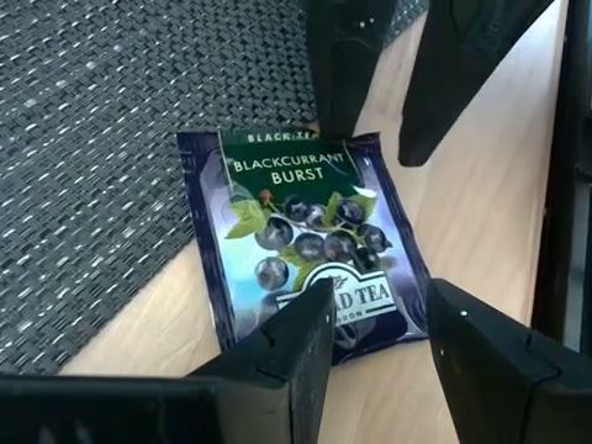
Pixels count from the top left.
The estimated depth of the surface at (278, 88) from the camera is 14.4 cm.
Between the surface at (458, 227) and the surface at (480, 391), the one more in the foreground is the surface at (480, 391).
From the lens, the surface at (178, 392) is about 3.5 cm away.
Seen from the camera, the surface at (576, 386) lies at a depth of 5.0 cm.
